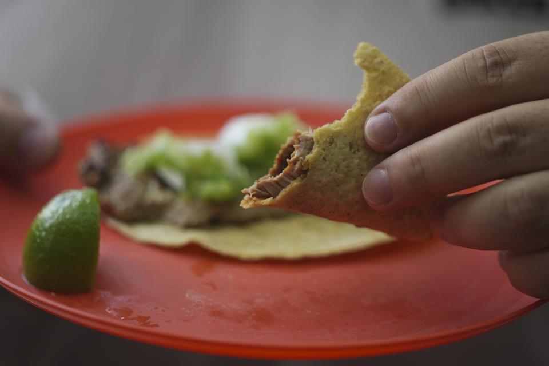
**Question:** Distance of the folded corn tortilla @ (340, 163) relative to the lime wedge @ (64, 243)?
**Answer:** 11.4 cm

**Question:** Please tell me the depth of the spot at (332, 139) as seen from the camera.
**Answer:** 29.9 cm

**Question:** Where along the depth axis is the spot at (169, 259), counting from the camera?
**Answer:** 36.1 cm

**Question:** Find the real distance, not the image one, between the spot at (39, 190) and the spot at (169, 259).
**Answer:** 9.8 cm

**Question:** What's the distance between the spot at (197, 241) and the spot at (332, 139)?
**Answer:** 10.4 cm

